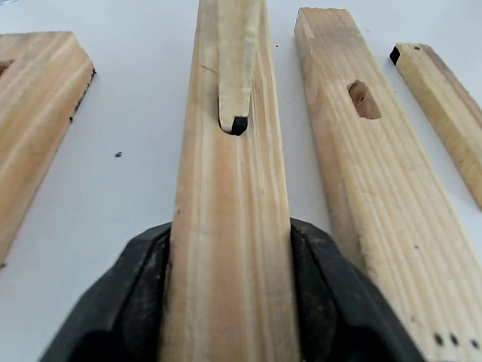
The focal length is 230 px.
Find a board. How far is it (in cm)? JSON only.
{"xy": [395, 225], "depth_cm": 9.0}
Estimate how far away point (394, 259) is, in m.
0.083
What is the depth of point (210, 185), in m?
0.085
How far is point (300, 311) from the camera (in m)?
0.072
